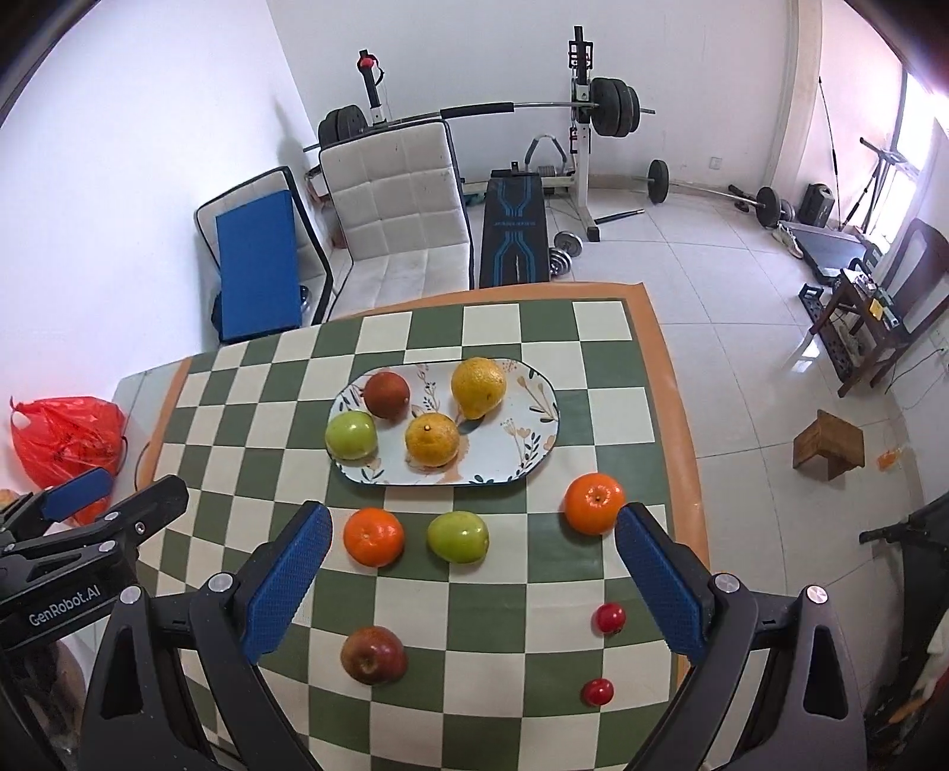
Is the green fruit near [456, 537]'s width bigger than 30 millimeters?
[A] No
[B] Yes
B
